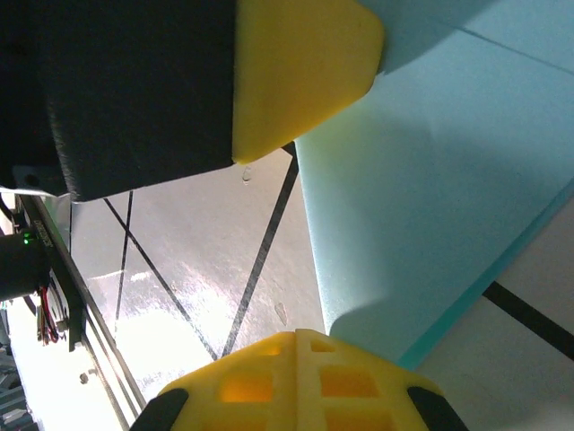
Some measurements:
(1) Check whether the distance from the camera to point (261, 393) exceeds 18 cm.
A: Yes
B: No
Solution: B
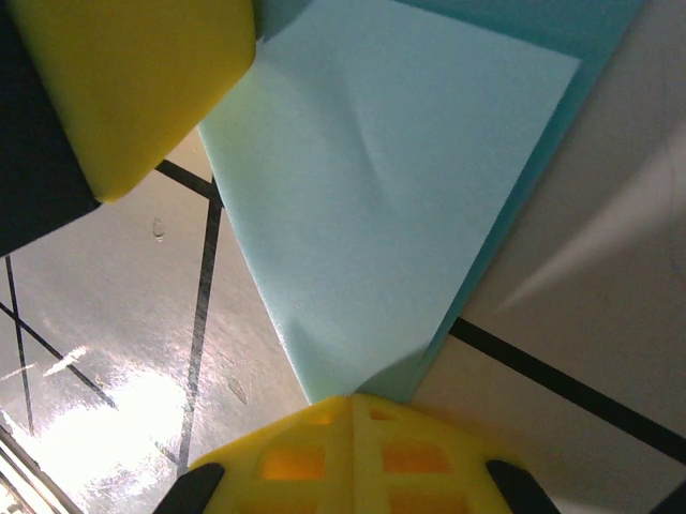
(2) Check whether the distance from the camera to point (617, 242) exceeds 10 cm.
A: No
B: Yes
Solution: A
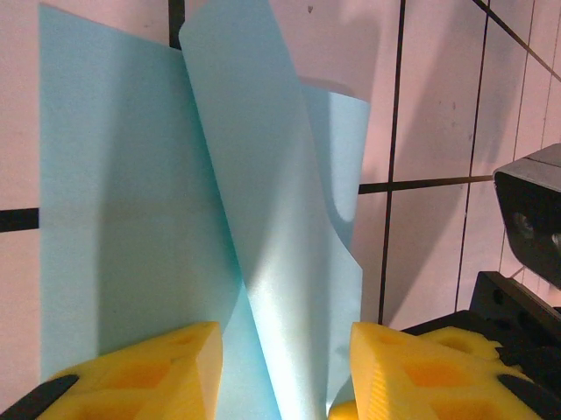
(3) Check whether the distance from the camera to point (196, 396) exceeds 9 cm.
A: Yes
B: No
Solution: B
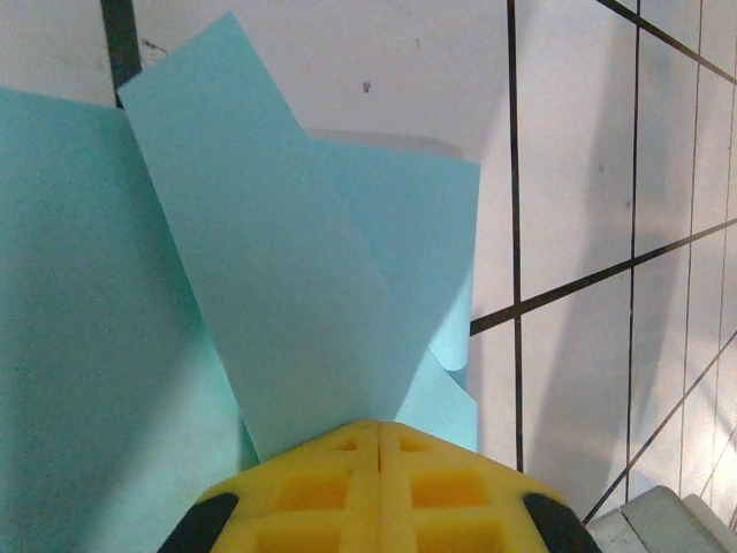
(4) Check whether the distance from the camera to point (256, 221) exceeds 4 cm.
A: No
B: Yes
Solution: B
